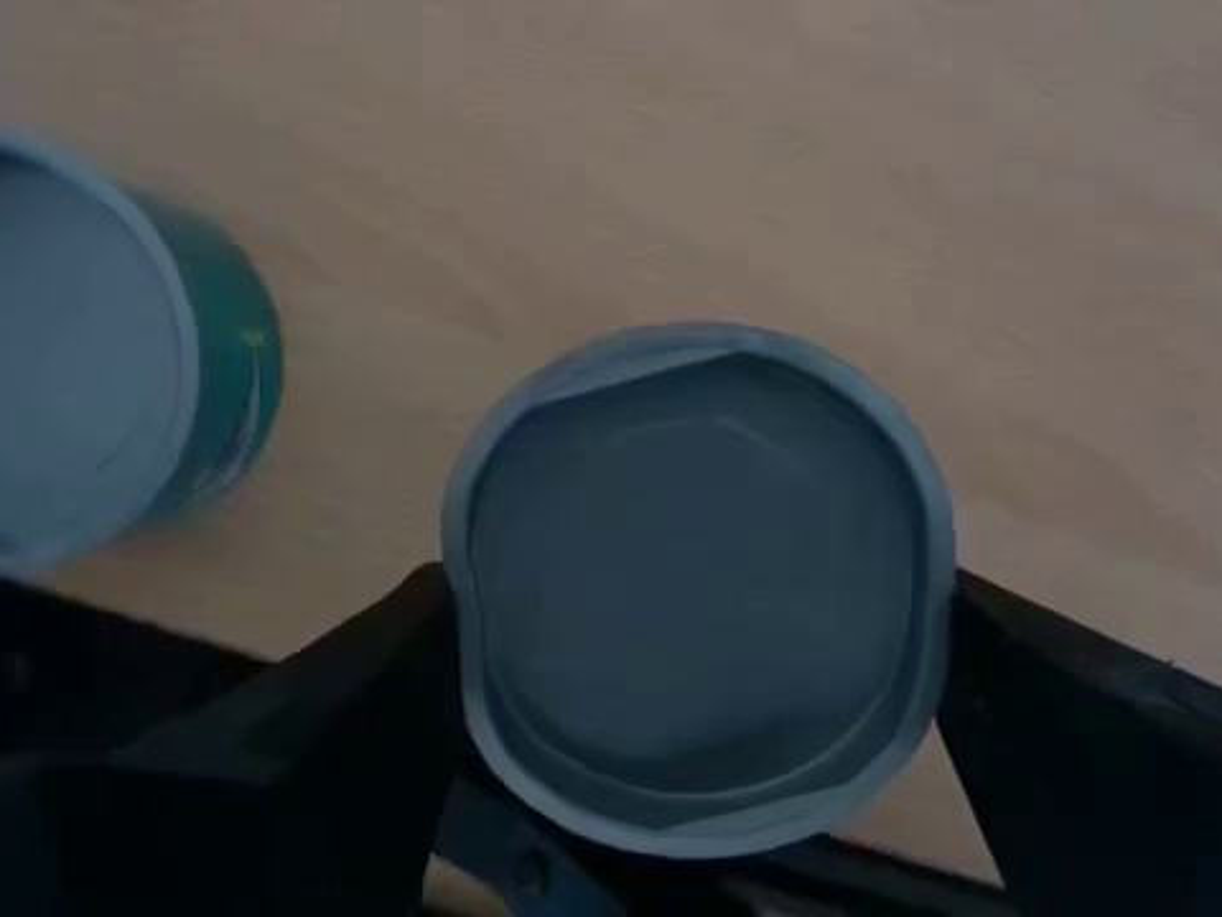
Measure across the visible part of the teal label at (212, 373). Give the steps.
True span: about 4.8 cm
Edge pixels: (208, 223), (217, 498)
Span in the image = sqrt((217 - 208)^2 + (498 - 223)^2) = 275 px
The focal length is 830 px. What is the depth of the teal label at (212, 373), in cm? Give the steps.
Depth = focal length * true span / span in the image = 830 * 4.8 / 275 = 14.5 cm
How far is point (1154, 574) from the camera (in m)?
0.155
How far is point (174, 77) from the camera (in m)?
0.139
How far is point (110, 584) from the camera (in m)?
0.154
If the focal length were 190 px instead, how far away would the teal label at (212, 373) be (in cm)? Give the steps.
Depth = focal length * true span / span in the image = 190 * 4.8 / 275 = 3.3 cm
